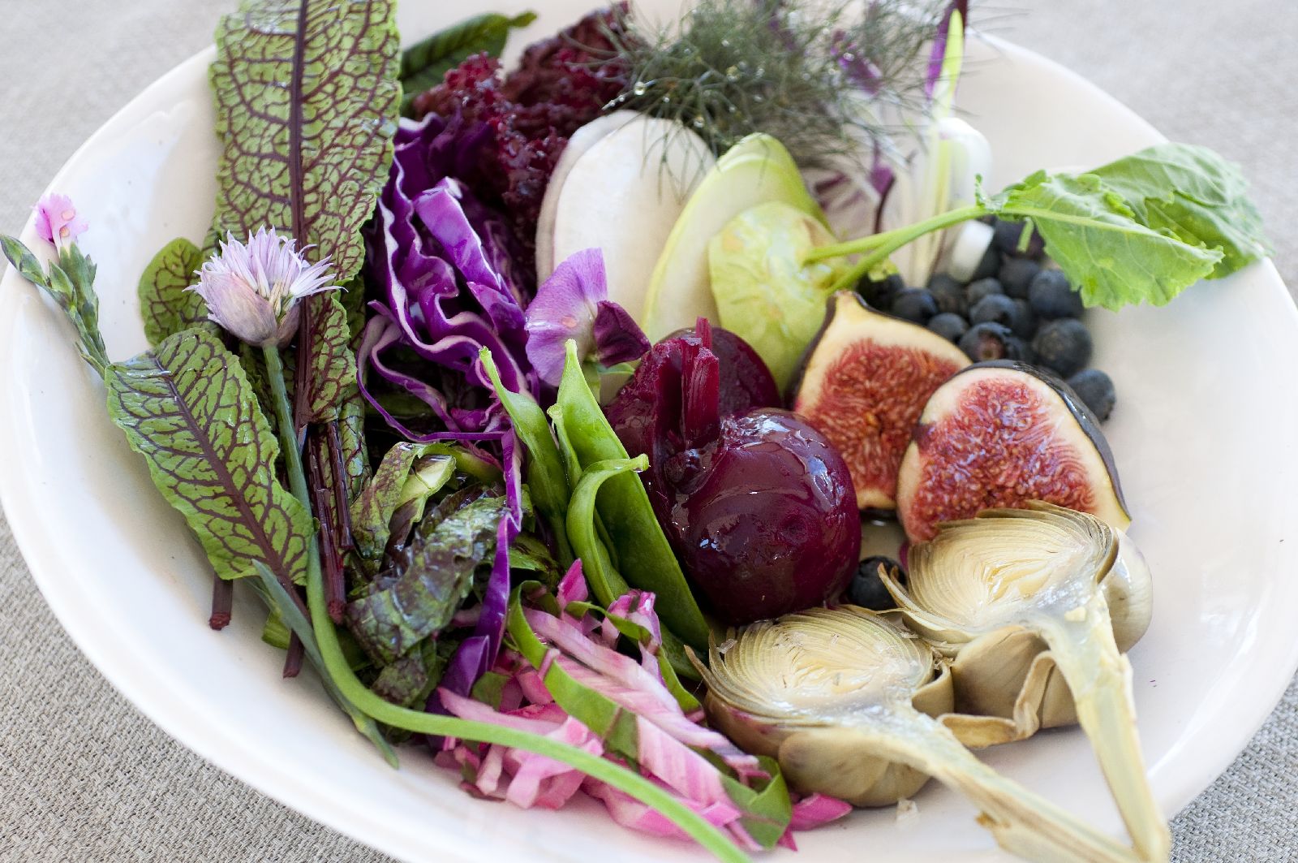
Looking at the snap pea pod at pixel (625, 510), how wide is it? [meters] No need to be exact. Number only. 0.02
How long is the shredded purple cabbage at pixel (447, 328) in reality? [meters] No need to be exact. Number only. 0.13
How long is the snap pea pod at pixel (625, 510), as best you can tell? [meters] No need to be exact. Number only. 0.07
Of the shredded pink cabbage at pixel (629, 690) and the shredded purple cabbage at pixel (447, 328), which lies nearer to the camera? shredded pink cabbage
